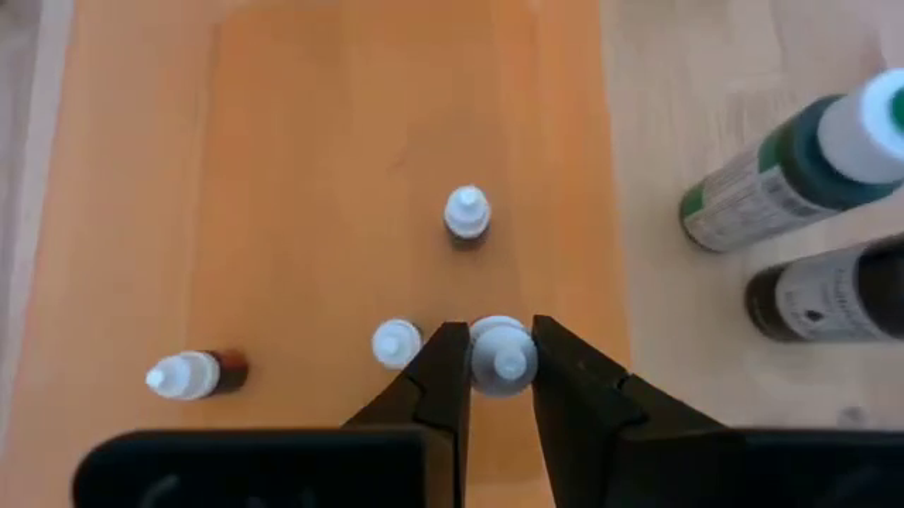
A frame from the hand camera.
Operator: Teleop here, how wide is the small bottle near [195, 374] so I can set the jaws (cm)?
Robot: 1.8 centimetres
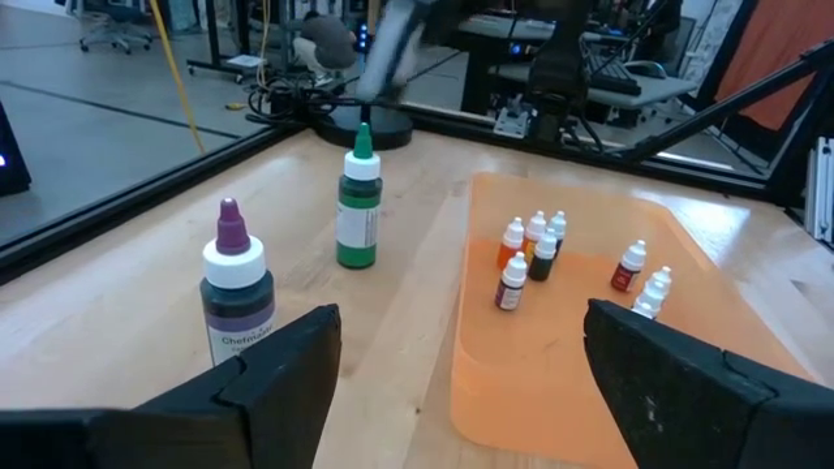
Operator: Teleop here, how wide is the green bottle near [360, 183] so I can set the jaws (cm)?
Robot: 3.2 centimetres
